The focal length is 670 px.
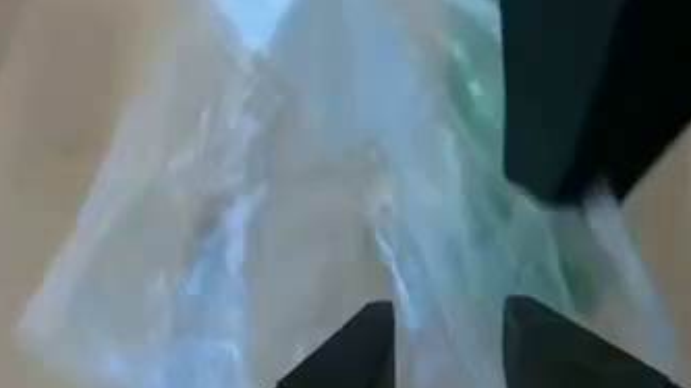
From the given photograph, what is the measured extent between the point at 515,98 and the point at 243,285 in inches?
5.89

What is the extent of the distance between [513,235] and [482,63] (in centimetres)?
6.3

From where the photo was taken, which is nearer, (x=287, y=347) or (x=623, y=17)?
(x=623, y=17)

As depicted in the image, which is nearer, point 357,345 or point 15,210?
point 357,345

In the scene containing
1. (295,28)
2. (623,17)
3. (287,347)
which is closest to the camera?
(623,17)

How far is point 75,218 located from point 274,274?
0.227 ft

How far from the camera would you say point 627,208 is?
0.753 feet

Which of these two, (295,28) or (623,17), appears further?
(295,28)

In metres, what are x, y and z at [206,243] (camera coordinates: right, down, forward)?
(-0.046, 0.017, 0.226)

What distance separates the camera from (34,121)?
0.778 feet

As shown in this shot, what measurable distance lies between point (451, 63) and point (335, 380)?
0.607ft

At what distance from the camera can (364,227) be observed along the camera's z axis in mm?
228

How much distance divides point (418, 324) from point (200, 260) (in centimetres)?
7.5

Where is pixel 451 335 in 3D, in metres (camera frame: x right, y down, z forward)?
(0.035, 0.046, 0.218)

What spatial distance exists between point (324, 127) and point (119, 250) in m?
0.080

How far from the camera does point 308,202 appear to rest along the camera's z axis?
23.0 cm

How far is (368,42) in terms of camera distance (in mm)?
245

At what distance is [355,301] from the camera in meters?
0.221

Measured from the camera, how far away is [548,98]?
0.087 m

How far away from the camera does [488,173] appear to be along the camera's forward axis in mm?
231

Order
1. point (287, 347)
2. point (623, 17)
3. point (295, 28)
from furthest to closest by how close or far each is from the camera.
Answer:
point (295, 28) → point (287, 347) → point (623, 17)

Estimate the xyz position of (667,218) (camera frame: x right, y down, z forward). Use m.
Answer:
(0.112, 0.009, 0.228)

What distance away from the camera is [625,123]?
0.280ft
